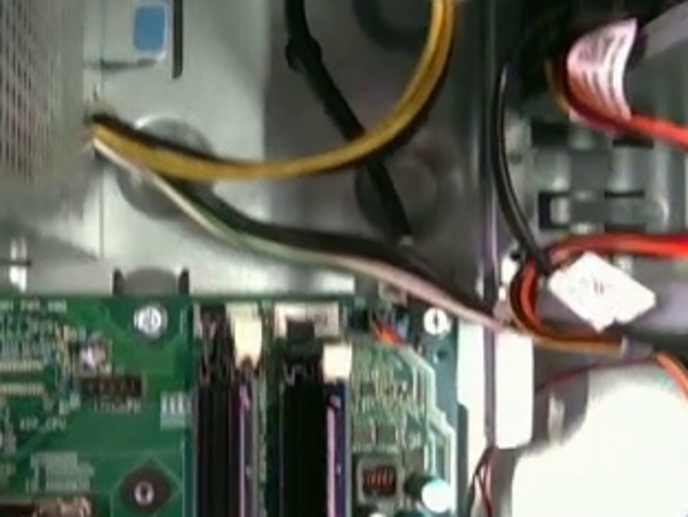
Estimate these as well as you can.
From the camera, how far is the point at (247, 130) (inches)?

around 9.2 in

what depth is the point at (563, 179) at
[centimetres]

around 24.2 cm

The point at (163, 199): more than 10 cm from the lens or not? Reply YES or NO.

YES

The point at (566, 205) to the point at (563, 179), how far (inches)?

around 0.3 in

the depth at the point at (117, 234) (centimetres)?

around 22.5 cm

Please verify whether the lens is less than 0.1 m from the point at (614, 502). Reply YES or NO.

NO

